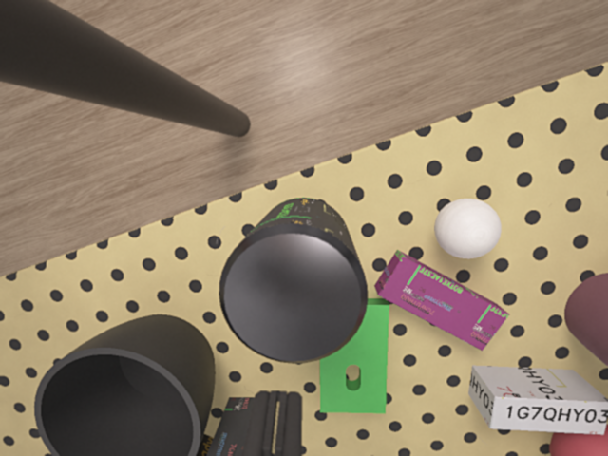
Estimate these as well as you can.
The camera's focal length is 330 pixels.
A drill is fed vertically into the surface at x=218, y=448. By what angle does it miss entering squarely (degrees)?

90°.

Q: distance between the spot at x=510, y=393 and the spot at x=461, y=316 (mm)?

67 mm.

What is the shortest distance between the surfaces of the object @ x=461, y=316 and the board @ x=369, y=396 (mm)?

5 mm.

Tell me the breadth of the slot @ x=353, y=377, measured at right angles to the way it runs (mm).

13 mm.

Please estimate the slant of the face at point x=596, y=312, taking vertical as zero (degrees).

4°.

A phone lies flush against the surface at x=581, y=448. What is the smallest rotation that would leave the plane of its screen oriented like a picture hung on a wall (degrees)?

13°.

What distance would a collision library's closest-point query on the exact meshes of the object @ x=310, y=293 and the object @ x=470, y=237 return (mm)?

61 mm.

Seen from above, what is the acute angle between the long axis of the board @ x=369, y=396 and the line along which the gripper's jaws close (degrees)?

88°.

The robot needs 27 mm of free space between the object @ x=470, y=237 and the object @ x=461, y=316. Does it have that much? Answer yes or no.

No.

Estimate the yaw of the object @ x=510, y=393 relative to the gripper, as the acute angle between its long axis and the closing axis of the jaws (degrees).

0°.

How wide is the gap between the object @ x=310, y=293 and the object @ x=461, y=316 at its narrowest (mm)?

31 mm.

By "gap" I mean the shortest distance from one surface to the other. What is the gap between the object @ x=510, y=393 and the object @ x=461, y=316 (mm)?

26 mm.

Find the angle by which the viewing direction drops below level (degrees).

77°.

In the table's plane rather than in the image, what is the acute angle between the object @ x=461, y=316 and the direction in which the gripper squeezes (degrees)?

27°.

